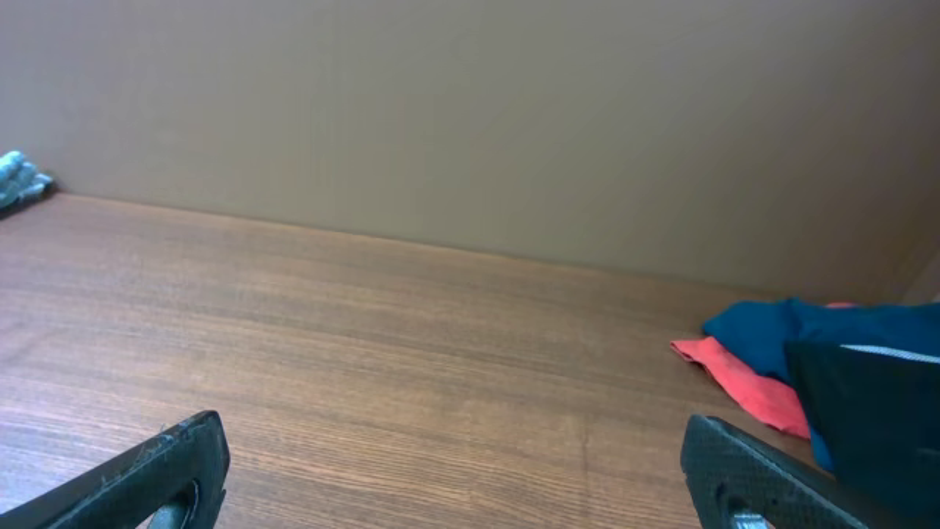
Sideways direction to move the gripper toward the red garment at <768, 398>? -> right
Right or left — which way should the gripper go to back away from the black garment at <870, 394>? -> left
